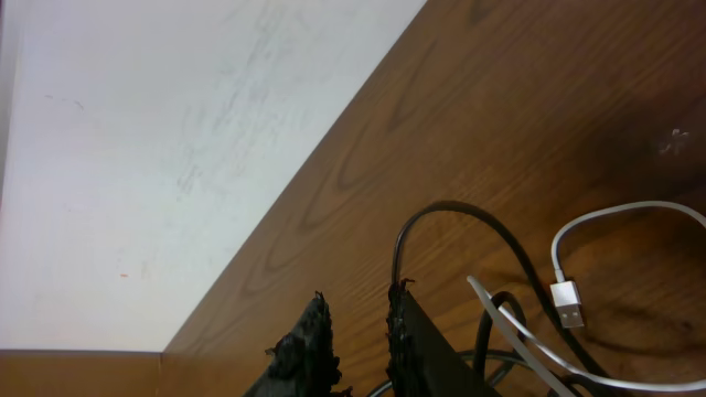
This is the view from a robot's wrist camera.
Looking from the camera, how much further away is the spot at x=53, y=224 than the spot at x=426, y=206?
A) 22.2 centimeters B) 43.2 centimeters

A

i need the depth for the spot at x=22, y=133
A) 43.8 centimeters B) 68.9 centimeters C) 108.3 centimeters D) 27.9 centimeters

A

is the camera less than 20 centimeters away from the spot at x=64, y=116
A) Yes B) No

B

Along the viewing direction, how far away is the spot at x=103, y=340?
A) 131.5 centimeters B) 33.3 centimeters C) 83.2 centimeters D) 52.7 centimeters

C

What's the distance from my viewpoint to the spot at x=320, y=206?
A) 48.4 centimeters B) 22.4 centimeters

A

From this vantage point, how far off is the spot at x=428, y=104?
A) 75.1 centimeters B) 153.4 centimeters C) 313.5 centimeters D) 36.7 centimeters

D

